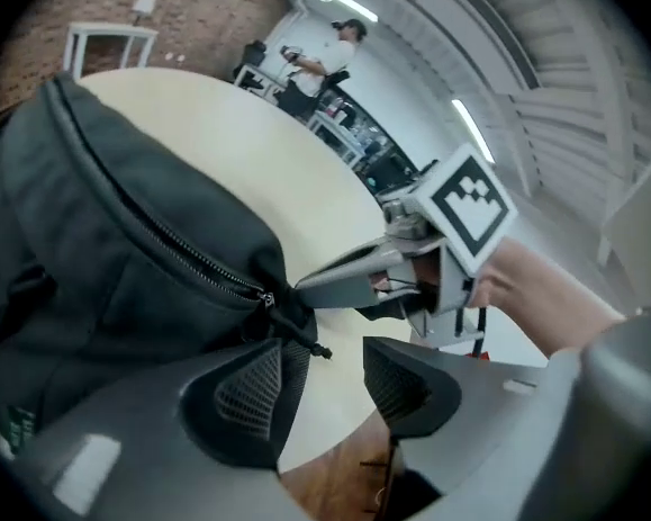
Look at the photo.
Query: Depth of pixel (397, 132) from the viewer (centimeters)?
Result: 316.6 centimeters
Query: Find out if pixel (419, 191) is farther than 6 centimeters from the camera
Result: Yes
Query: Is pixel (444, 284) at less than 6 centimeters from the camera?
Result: No
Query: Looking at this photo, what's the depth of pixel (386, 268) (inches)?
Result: 6.1 inches
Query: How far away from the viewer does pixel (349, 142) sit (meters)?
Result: 1.774 meters
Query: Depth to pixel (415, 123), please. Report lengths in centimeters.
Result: 289.2 centimeters
